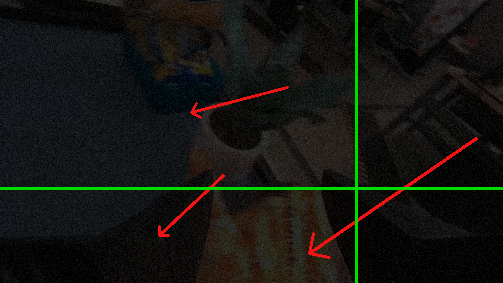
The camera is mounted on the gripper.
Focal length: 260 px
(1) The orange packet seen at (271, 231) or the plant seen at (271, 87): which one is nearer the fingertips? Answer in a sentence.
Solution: The orange packet is the closer one.
